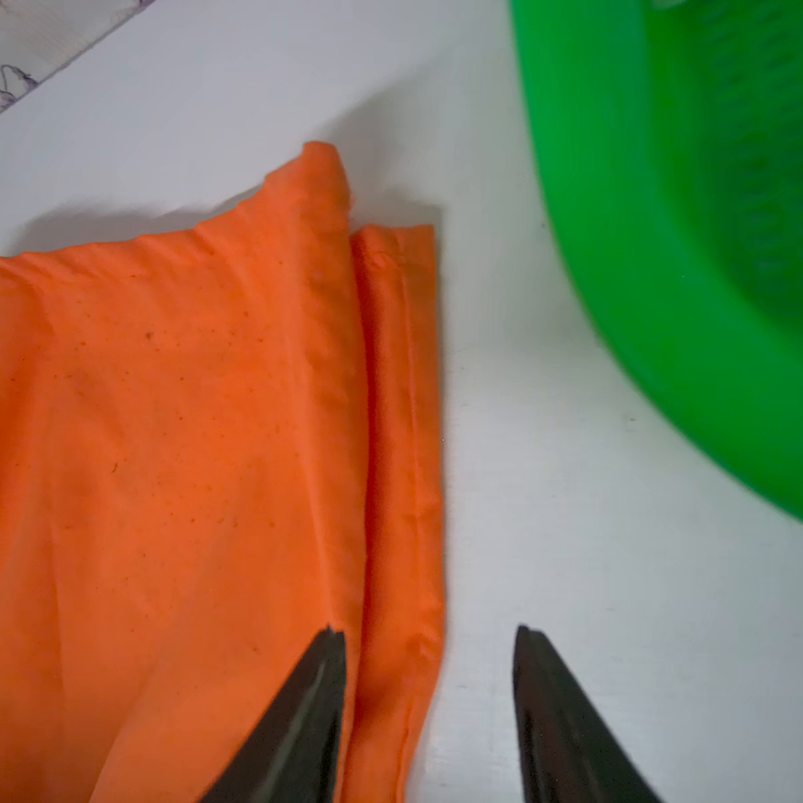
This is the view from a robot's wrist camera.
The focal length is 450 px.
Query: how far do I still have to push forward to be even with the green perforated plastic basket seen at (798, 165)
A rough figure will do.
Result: approximately 0.08m
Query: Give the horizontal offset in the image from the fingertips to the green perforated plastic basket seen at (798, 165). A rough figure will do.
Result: right 0.11m
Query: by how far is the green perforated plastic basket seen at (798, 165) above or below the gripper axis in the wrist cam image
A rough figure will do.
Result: up 0.09m
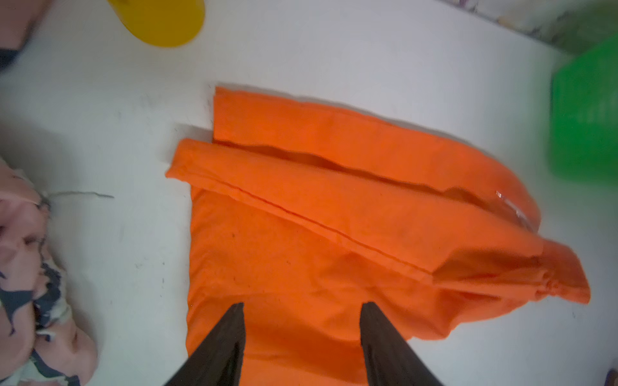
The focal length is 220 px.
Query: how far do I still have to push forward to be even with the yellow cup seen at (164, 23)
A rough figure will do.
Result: approximately 0.20m
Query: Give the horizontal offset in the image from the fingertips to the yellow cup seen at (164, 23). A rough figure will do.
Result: left 0.14m
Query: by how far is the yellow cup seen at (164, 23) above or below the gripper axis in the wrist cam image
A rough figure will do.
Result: up 0.13m
